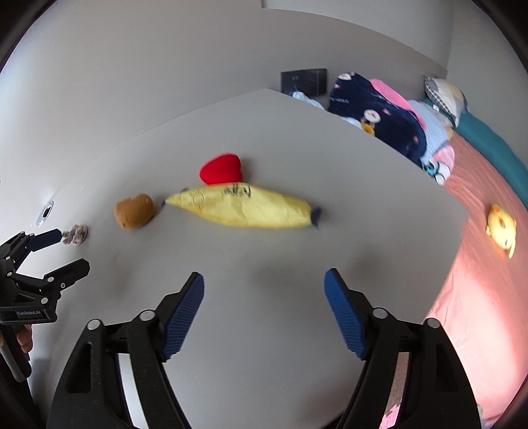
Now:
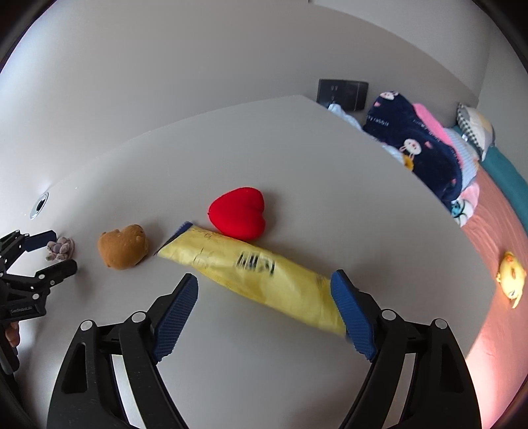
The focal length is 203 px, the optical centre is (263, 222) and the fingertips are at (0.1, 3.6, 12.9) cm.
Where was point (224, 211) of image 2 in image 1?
[212, 169]
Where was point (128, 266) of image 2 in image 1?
[140, 223]
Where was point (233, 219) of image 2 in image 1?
[218, 173]
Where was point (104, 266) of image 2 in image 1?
[120, 229]
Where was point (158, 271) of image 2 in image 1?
[165, 223]
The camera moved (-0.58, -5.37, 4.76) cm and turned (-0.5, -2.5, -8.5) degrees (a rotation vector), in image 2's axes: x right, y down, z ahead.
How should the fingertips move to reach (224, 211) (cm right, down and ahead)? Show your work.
Match in image 1: (212, 169)
Lens distortion: small
Without the rotation = (212, 169) rotated by (0.5, 2.5, 8.5) degrees = (230, 161)
Disparity in y = 161 − 211 = -50 px
Pixels from centre = 161 − 222 = -61 px
Depth = (focal length × move down − pixels from centre × move ahead) ÷ disparity = (203 × (-5.37) − (-61) × 4.76) ÷ (-50) = (-1090.11 − (-290.36)) ÷ (-50) = -799.75 ÷ (-50) = 16.0 cm
Right of the camera = (x − centre x) × depth ÷ focal length = (224 − 263) × 16.0 ÷ 203 = -3.1 cm
Down from the camera = (y − centre y) × depth ÷ focal length = (211 − 222) × 16.0 ÷ 203 = -0.9 cm
From the fingertips = (right, down, depth) − fingertips = (-3.1, -0.9, 16.0) − (0.1, 3.6, 12.9) = (-3.2, -4.5, 3.1) cm
Between the fingers? no
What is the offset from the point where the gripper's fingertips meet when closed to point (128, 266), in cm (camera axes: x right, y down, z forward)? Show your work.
Match in image 1: (140, 223)
Lens distortion: too large to triangulate
Depth by eye ≈ 13.5 cm
Right of the camera ≈ -11.0 cm
Down from the camera ≈ 3.6 cm
From the fingertips = (right, down, depth) − fingertips = (-11.0, 3.6, 13.5) − (0.1, 3.6, 12.9) = (-11.1, 0.0, 0.6) cm
Between the fingers? no
